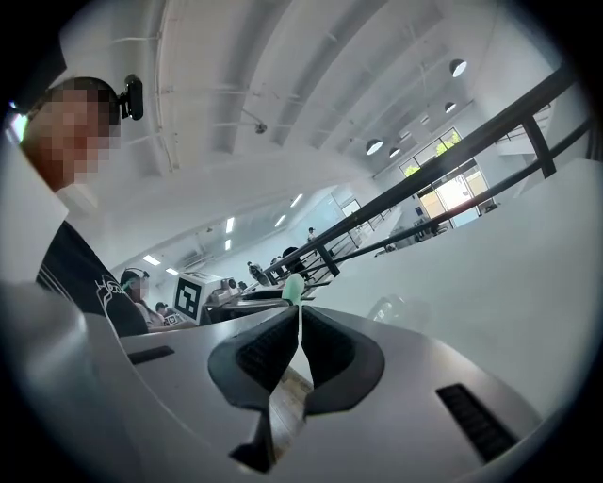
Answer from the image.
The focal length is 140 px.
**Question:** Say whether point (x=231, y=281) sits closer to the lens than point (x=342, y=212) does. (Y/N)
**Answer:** Y

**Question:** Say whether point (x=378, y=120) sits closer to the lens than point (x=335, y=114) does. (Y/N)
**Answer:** N

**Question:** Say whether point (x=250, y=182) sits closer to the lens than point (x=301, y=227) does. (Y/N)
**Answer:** Y

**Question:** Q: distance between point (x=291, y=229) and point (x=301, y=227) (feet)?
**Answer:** 1.7 feet

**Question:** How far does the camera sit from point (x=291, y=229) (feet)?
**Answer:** 23.4 feet

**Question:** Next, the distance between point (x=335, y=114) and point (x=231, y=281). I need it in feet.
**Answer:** 18.0 feet

